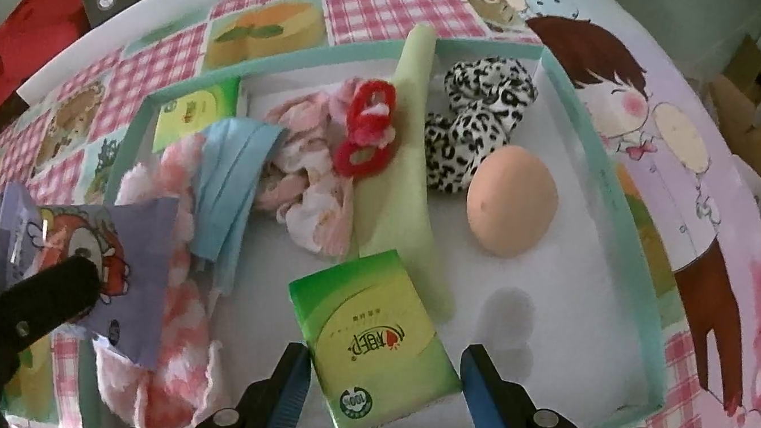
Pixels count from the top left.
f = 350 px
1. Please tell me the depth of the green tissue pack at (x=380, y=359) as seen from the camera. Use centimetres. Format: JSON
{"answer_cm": 11.3}
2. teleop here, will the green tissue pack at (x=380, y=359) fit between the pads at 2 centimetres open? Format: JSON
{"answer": false}
